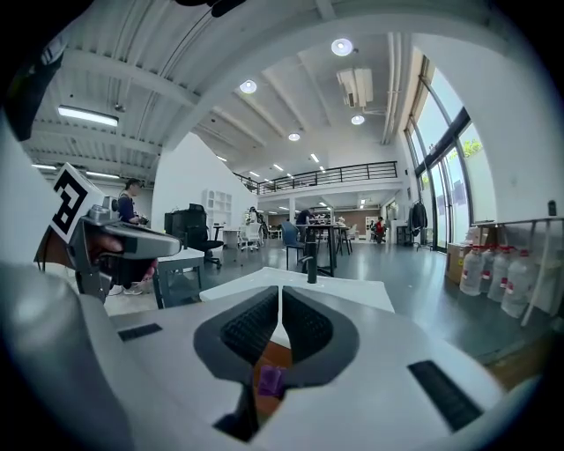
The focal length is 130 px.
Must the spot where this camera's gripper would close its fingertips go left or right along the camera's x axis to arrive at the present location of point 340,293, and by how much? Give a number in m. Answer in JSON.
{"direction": "right", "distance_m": 0.220}

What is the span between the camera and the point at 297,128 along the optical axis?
6.33 meters

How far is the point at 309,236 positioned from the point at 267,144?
800.6 centimetres

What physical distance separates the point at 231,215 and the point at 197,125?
5.50 m

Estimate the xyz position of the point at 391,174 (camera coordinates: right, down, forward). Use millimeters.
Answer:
(4733, -2108, 4643)

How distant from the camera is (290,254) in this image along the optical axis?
3482 millimetres

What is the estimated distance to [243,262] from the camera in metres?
2.62

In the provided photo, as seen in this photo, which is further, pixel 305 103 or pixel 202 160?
pixel 305 103

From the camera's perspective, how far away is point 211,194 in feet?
12.55

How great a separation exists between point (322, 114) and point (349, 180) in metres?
3.41

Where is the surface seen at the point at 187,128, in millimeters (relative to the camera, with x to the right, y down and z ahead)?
(-1587, -1577, 1631)

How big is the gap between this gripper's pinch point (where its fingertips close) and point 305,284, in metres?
0.48

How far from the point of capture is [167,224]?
2271mm

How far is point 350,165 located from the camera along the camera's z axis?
5.69m

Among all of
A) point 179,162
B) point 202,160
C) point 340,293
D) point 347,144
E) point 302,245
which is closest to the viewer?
point 340,293

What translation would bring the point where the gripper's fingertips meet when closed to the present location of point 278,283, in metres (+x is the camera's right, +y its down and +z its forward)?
(-0.015, 0.213, 0.449)

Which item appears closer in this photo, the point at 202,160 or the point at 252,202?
the point at 202,160

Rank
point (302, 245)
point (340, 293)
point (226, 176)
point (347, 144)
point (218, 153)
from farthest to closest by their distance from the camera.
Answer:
point (218, 153) → point (347, 144) → point (226, 176) → point (302, 245) → point (340, 293)

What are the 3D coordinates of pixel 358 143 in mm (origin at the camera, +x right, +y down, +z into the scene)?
(3665, -3909, 5392)

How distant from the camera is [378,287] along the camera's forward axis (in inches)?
16.47

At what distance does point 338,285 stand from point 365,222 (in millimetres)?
6937

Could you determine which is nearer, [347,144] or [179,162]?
[179,162]

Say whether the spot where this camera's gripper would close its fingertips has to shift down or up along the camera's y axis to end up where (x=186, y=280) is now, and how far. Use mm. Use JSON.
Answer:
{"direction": "down", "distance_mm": 583}

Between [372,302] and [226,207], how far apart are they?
15.496 ft

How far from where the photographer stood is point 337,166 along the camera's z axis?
19.852 ft

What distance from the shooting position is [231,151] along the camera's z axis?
8.11 metres

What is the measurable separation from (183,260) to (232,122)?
7301 millimetres
